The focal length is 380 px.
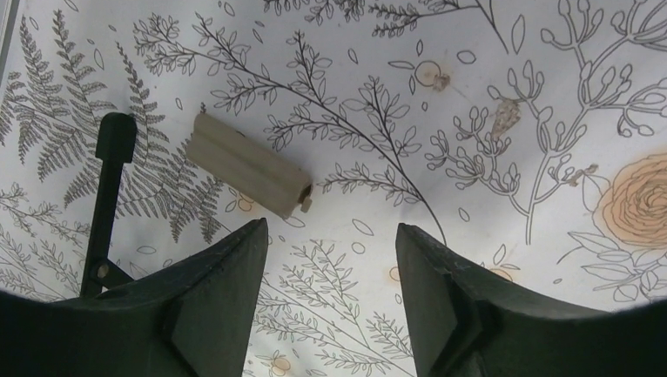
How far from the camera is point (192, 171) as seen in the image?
175mm

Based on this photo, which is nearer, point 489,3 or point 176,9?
point 489,3

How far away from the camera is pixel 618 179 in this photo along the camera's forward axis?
13.4 cm

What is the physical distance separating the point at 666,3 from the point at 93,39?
0.21m

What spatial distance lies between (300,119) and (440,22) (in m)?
0.06

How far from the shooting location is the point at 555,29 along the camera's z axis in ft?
0.39

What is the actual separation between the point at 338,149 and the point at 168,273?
0.08 metres

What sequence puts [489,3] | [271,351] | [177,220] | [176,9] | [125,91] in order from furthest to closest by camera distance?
[271,351] → [177,220] → [125,91] → [176,9] → [489,3]

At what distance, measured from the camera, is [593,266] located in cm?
15.0

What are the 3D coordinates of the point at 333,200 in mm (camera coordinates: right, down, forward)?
(0, 5, 164)

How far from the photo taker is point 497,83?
130 millimetres

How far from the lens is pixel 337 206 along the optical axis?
16.5 cm

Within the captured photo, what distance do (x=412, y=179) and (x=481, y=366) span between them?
3.62 inches

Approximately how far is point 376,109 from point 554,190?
7.4cm

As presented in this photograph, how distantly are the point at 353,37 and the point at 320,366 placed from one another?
0.17 meters

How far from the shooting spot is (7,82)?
17.9 centimetres

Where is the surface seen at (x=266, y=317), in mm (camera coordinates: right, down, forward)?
(-36, 70, 205)

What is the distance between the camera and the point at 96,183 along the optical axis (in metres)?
0.19

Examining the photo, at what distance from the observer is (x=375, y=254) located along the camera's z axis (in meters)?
0.17

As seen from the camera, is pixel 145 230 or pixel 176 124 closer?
pixel 176 124

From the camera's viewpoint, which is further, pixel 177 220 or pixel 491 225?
pixel 177 220

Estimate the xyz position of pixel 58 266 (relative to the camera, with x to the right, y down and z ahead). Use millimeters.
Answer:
(-169, 48, 228)

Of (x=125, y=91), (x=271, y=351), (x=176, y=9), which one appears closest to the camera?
(x=176, y=9)
